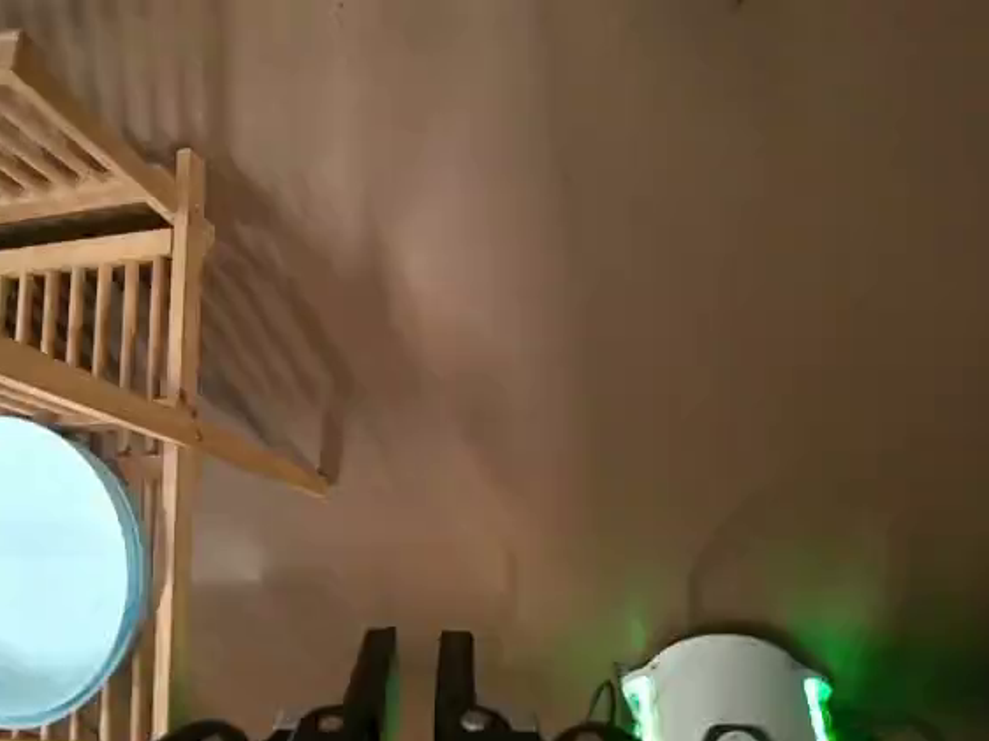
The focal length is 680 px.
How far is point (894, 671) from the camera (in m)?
0.619
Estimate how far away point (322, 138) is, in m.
0.443
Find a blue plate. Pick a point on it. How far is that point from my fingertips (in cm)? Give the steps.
Where the fingertips would meet: at (420, 664), depth ≈ 15.6 cm
Blue plate: at (20, 555), depth ≈ 44.2 cm
Ahead = object depth - fingertip depth = 44.2 - 15.6 = 28.6 cm
Right of the fingertips ≈ -27.8 cm
Down from the fingertips ≈ 3.0 cm
Total distance = √(ahead² + right² + down²) = √(28.6² + (-27.8)² + 3.0²) = 40.0 cm
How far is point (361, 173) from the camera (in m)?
0.452
